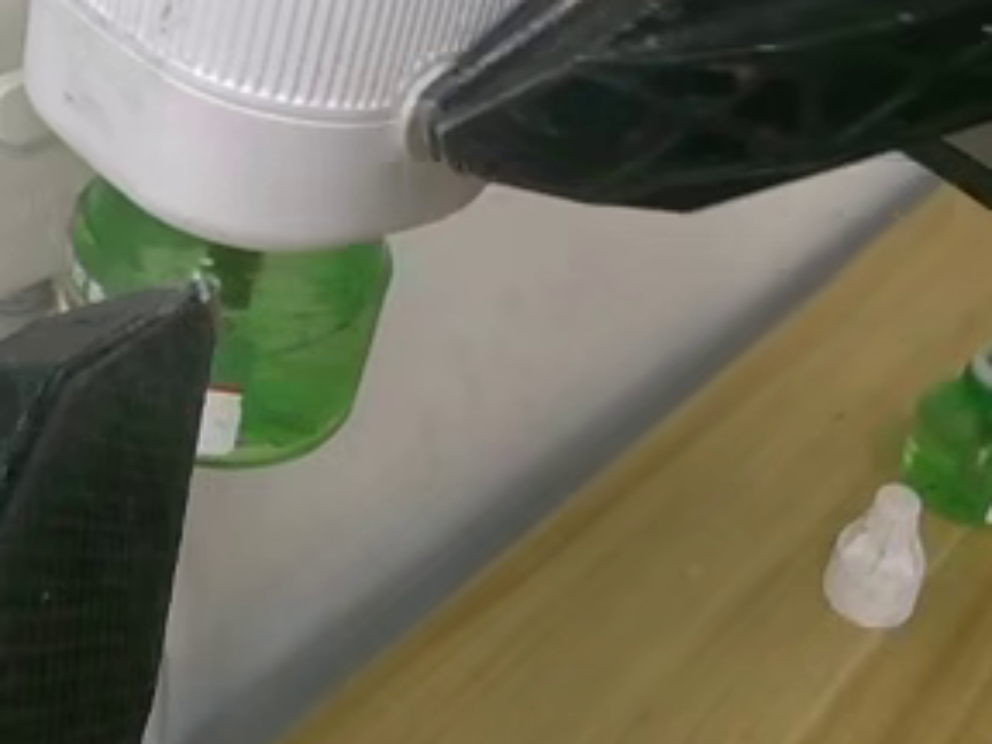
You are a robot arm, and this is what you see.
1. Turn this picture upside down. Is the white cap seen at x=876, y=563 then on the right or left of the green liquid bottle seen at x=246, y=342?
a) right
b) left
b
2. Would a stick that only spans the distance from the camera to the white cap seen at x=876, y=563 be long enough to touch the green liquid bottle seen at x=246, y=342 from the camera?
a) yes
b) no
a
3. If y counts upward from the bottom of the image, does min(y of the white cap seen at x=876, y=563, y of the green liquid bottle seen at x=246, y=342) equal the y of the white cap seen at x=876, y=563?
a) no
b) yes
b
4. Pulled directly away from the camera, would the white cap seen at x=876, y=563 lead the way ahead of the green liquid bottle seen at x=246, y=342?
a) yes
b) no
a
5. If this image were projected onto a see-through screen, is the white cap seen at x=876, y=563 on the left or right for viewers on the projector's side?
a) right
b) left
a
